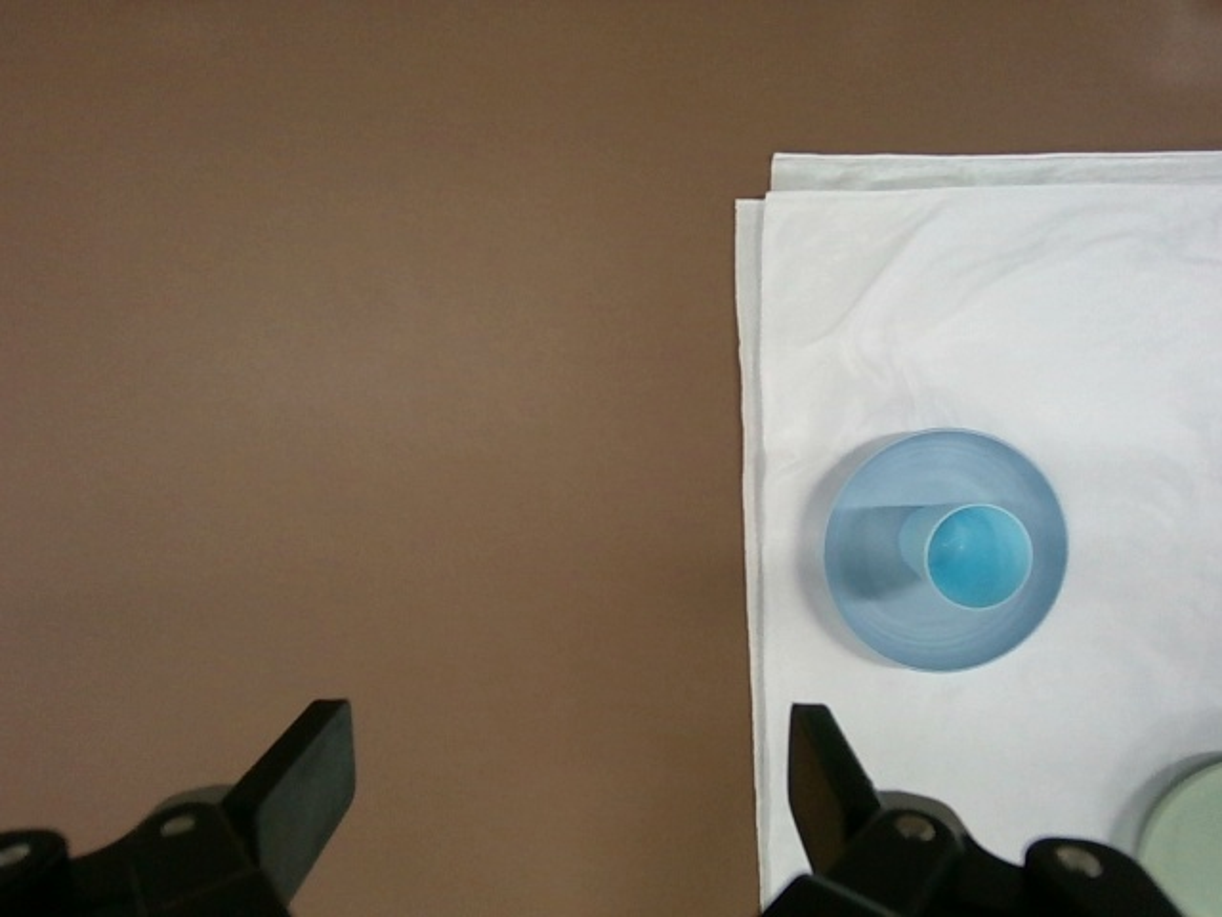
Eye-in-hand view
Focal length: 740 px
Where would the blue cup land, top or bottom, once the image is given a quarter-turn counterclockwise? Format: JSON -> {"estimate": "top"}
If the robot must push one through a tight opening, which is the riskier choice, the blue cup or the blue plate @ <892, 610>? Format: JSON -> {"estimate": "the blue plate"}
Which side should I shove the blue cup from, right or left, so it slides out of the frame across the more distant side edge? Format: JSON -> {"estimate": "right"}
